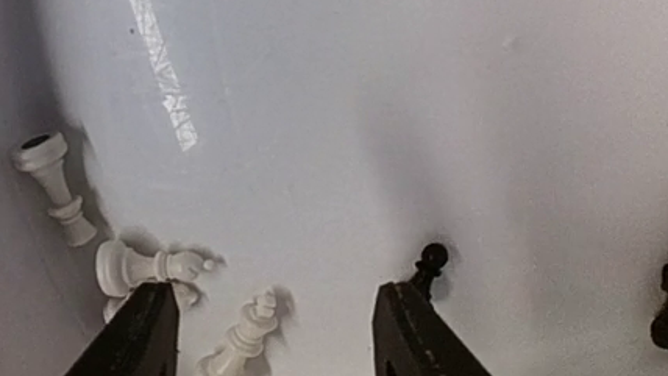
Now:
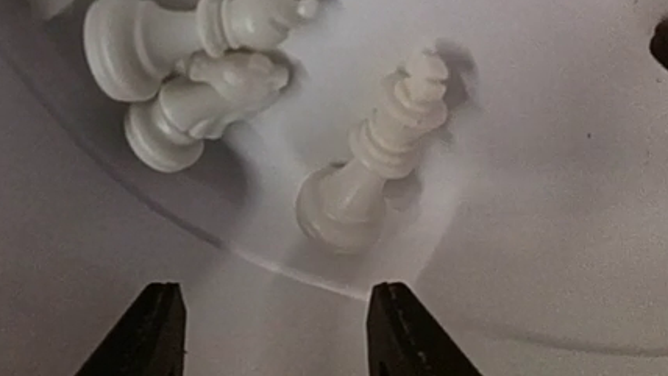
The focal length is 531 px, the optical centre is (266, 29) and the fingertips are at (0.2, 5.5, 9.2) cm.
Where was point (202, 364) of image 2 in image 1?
out of view
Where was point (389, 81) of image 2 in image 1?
[247, 306]
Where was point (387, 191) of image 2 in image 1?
[247, 368]
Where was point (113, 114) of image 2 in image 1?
[98, 302]
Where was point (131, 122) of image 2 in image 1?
[108, 306]
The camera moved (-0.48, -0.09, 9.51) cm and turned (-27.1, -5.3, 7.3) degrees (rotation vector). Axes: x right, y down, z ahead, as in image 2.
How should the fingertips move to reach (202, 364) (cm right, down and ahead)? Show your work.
Same point in image 1: out of view, so can't triangulate
Depth: about 9.9 cm
Right of the camera: about -1.4 cm
Down from the camera: about 7.3 cm
From the fingertips = (right, down, depth) - fingertips = (-1.4, 7.3, 9.9) - (0.2, 5.5, 9.2) = (-1.6, 1.8, 0.7) cm
Between the fingers? no
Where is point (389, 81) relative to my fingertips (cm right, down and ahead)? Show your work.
Same point in image 1: (247, 306)
Lens distortion: large, but it has little effect on this depth
Without the rotation = (247, 306) rotated by (27.1, 5.3, -7.3) degrees = (313, 31)
Parallax in x = 313 - 389 = -76 px
Pixels from centre = 313 - 266 = 47 px
Depth = (focal length * move right - pixels from centre * move ahead) / parallax = (531 * (-0.48) - 47 * 9.51) / (-76) = (-254.88 - 446.97) / (-76) = -701.85 / (-76) = 9.2 cm
Right of the camera = (x - centre x) * depth / focal length = (389 - 266) * 9.2 / 531 = 2.1 cm
Down from the camera = (y - centre y) * depth / focal length = (81 - 29) * 9.2 / 531 = 0.9 cm
From the fingertips = (right, down, depth) - fingertips = (2.1, 0.9, 9.2) - (0.2, 5.5, 9.2) = (1.9, -4.6, 0.0) cm
Between the fingers? no
